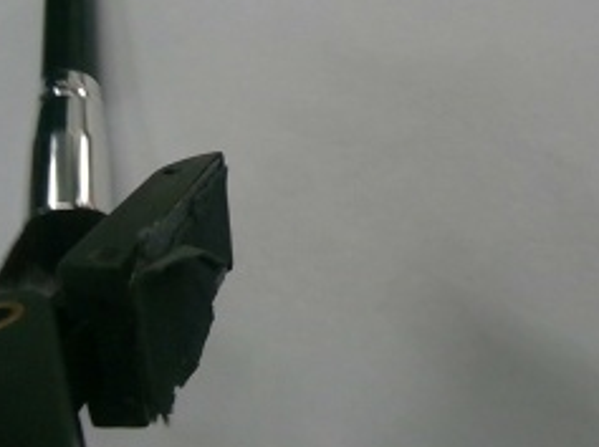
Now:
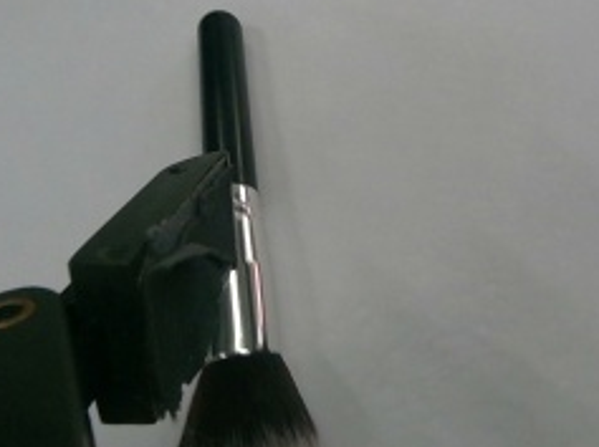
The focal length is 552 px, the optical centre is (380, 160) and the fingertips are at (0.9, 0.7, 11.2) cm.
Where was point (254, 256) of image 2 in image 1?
[86, 132]
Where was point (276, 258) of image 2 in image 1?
[120, 146]
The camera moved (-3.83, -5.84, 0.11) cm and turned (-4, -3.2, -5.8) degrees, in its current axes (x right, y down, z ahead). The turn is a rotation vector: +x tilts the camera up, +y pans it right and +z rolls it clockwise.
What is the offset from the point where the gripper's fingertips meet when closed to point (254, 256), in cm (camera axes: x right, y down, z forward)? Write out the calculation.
Match in image 1: (86, 132)
Lens distortion: small
Corrected for the turn = (86, 132) rotated by (4, 3.2, 5.8) degrees = (128, 67)
Shift in y = 67 − 256 = -189 px
Pixels from centre = 67 − 160 = -93 px
Depth = (focal length × move down − pixels from centre × move ahead) / shift = (552 × (-5.84) − (-93) × 0.11) / (-189) = (-3223.68 − (-10.23)) / (-189) = -3213.45 / (-189) = 17.0 cm
Right of the camera = (x − centre x) × depth / focal length = (254 − 380) × 17.0 / 552 = -3.9 cm
Down from the camera = (y − centre y) × depth / focal length = (256 − 160) × 17.0 / 552 = 3.0 cm
Offset = (right, down, depth) − fingertips = (-3.9, 3.0, 17.0) − (0.9, 0.7, 11.2) = (-4.8, 2.3, 5.8) cm
Is that point where the fingertips would close? no
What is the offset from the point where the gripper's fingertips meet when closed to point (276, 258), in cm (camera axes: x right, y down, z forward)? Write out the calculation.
Match in image 1: (120, 146)
Lens distortion: small
Corrected for the turn = (120, 146) rotated by (4, 3.2, 5.8) degrees = (160, 84)
Shift in y = 84 − 258 = -174 px
Pixels from centre = 84 − 160 = -76 px
Depth = (focal length × move down − pixels from centre × move ahead) / shift = (552 × (-5.84) − (-76) × 0.11) / (-174) = (-3223.68 − (-8.36)) / (-174) = -3215.32 / (-174) = 18.5 cm
Right of the camera = (x − centre x) × depth / focal length = (276 − 380) × 18.5 / 552 = -3.5 cm
Down from the camera = (y − centre y) × depth / focal length = (258 − 160) × 18.5 / 552 = 3.3 cm
Offset = (right, down, depth) − fingertips = (-3.5, 3.3, 18.5) − (0.9, 0.7, 11.2) = (-4.4, 2.6, 7.3) cm
Is that point where the fingertips would close? no
